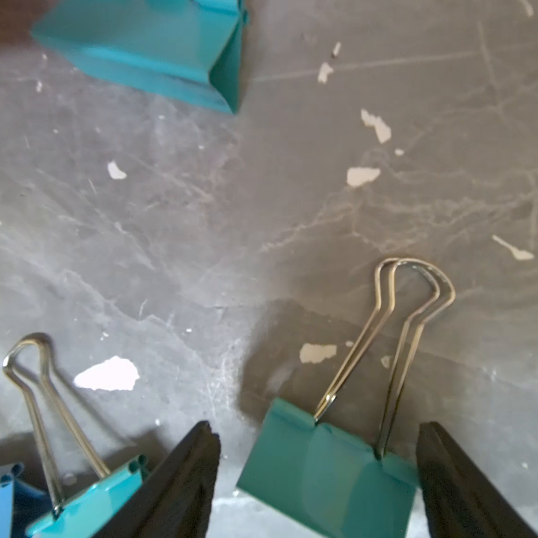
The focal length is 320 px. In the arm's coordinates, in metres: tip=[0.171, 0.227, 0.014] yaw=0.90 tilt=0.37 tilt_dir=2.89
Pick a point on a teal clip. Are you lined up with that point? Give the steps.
Teal clip: pixel (329, 476)
Going straight down, the gripper lands at: (313, 437)
Gap right in the image ~ 0.005 m
Gap up in the image ~ -0.008 m
Image right, in the arm's axes = (cos(yaw), sin(yaw)) = (cos(0.90), sin(0.90)) = (0.622, 0.783)
Image up, in the arm's axes = (-sin(yaw), cos(yaw)) = (-0.783, 0.622)
Move = gap right * image right + gap up * image up = 0.005 * (0.622, 0.783) + (-0.008) * (-0.783, 0.622) = (0.009, -0.001) m
New position = tip + move = (0.171, 0.227) + (0.009, -0.001) = (0.180, 0.226) m
Distance to move = sqrt(0.009**2 + (-0.001)**2) = 0.009 m
Lined up (within 0.02 m)? 0.009 < 0.02, so yes
